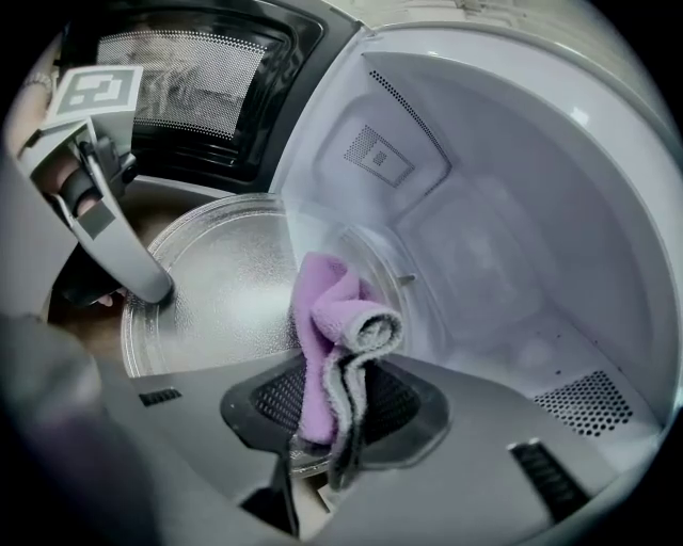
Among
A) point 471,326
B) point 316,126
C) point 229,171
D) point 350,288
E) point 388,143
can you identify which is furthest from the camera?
point 471,326

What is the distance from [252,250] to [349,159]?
0.187 metres

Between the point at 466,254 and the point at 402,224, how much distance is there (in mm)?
148

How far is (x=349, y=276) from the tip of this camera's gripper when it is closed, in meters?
0.052

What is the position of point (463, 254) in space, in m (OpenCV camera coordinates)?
(0.218, -0.030, 0.249)

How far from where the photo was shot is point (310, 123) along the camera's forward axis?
13.2 cm

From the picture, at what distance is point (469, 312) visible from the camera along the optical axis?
9.27 inches

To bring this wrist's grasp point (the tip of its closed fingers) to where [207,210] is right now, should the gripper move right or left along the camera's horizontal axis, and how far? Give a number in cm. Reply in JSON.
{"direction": "left", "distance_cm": 12.4}

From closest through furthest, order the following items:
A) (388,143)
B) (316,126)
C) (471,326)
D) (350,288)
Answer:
(350,288)
(316,126)
(388,143)
(471,326)

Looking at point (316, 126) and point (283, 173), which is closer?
point (316, 126)

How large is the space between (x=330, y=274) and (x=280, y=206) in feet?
0.386

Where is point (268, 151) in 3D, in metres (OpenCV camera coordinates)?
(-0.085, -0.138, 0.152)

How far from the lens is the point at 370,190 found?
0.884 feet

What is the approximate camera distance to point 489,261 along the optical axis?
0.691 ft

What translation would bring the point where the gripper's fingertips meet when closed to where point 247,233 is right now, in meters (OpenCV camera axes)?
(-0.087, -0.091, 0.038)

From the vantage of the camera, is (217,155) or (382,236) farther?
(382,236)

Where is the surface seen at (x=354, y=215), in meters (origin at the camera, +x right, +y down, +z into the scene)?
(0.023, -0.100, 0.284)

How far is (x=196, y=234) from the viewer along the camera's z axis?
0.377 feet

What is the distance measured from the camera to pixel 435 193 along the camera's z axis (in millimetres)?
278

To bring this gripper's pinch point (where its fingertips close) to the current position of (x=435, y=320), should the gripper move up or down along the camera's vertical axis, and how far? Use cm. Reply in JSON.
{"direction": "down", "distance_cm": 3.8}

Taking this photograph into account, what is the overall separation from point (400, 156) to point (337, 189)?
0.394 feet

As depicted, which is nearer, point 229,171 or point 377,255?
point 229,171

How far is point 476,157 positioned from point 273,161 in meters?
0.271

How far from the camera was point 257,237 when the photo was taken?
0.149 m

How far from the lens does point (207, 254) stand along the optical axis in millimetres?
117

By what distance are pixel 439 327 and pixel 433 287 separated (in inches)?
3.15

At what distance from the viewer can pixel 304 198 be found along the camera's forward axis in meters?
0.211
